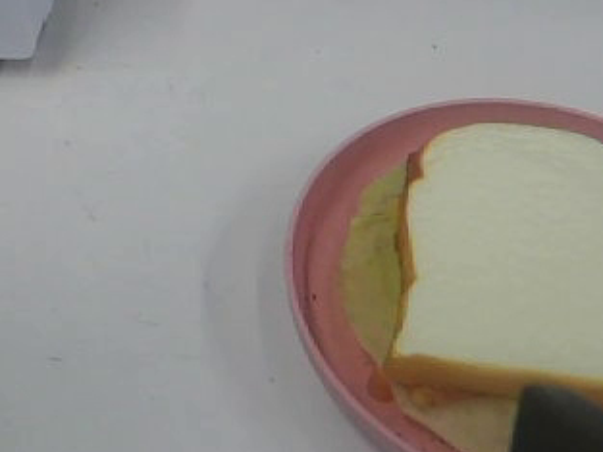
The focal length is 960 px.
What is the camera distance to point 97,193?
0.471m

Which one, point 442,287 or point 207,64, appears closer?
point 442,287

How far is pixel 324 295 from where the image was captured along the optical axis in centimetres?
42.1

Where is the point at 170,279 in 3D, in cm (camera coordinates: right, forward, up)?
(-6.0, 43.7, -2.5)

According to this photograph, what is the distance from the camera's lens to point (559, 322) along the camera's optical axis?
373 millimetres

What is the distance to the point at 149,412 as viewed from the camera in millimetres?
392

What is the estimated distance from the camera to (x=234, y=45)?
0.551 metres

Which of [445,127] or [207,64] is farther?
[207,64]

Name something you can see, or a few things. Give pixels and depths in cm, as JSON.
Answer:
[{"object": "sandwich", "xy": [542, 256], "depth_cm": 39.2}, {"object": "pink plate", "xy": [328, 324], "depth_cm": 41.0}]

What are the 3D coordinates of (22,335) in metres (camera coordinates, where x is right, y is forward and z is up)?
(-0.122, 0.413, -0.048)

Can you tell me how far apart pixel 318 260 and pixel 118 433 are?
0.380 feet

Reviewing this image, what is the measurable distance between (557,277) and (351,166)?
0.113 metres

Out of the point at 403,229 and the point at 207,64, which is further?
the point at 207,64

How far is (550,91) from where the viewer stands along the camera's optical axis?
536 millimetres

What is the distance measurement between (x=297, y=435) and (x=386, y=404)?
3.8 cm

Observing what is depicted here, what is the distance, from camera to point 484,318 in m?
0.373

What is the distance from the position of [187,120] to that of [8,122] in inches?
3.77

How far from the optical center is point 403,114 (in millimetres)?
464
